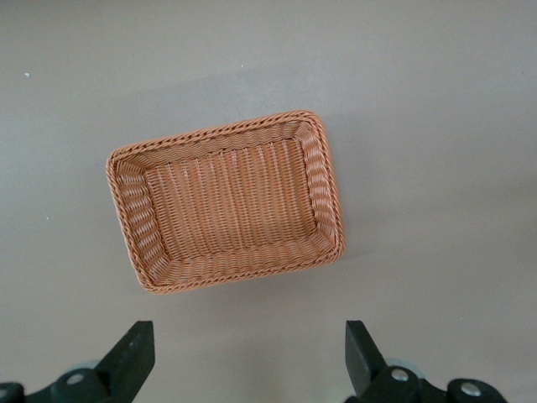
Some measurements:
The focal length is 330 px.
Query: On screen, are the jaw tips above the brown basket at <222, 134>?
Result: Nope.
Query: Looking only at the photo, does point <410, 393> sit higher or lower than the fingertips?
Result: Lower.
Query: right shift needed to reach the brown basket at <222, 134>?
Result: Nope.
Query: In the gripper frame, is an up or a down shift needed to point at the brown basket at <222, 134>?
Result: Up.
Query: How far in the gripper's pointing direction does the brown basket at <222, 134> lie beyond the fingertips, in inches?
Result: 13.0 in.
